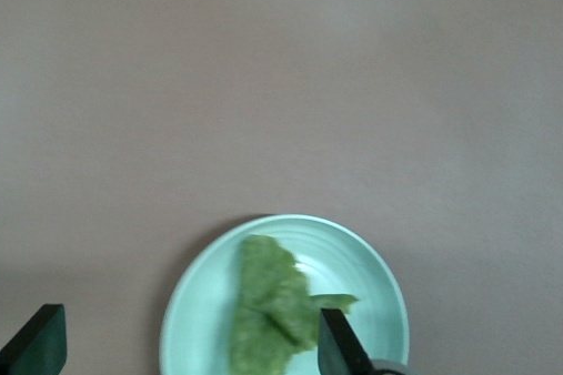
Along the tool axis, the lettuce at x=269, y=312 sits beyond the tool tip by 159 mm.
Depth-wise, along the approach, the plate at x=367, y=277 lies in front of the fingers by 183 mm.
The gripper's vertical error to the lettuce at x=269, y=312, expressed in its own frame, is 64 mm down.
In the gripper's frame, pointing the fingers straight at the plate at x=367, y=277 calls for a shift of 130 mm right and 46 mm down.
